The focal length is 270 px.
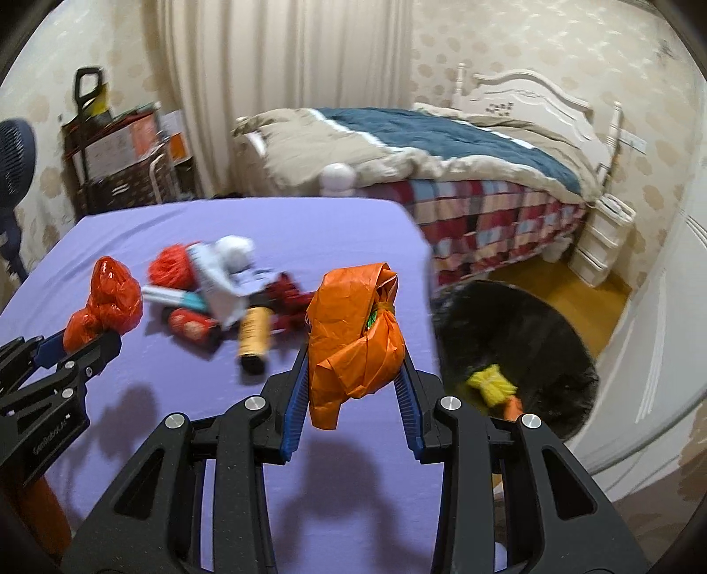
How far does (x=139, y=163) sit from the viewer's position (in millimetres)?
785

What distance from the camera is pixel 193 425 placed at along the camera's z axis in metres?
0.066

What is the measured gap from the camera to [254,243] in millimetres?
325

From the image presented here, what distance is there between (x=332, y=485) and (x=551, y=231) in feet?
4.677

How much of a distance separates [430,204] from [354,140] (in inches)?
9.79

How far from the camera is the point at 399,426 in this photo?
0.524 feet

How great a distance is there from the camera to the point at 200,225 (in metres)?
0.365

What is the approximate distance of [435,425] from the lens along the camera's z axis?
0.070 m

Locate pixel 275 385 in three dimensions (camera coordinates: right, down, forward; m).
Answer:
(-0.028, 0.035, 0.088)

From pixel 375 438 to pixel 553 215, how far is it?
1.328 m

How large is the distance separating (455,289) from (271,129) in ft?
2.710

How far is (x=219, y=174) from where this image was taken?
5.719 ft

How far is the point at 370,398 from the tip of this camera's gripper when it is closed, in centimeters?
6.4

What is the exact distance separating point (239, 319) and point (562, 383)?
1.415 ft

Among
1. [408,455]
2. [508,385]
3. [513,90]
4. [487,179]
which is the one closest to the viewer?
[408,455]

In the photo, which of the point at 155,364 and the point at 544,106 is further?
the point at 544,106

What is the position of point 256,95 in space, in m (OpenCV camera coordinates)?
(-0.695, -1.349, 1.507)

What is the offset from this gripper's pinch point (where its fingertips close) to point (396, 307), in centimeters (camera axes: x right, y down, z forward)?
(3.7, -1.6, 11.5)

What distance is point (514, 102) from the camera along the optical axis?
1550 mm

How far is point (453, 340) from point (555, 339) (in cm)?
17.3

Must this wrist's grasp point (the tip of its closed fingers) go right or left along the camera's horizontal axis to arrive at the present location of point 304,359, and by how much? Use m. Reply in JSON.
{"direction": "left", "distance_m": 0.021}

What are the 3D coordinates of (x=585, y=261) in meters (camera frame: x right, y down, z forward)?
(1.481, -0.148, 1.276)

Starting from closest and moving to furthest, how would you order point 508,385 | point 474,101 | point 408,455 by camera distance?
point 408,455, point 508,385, point 474,101

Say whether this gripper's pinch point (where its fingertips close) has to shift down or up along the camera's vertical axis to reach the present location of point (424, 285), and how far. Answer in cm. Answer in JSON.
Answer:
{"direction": "up", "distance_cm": 3.5}

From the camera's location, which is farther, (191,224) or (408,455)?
(191,224)

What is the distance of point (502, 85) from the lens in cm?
157.2

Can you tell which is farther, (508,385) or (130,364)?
(508,385)
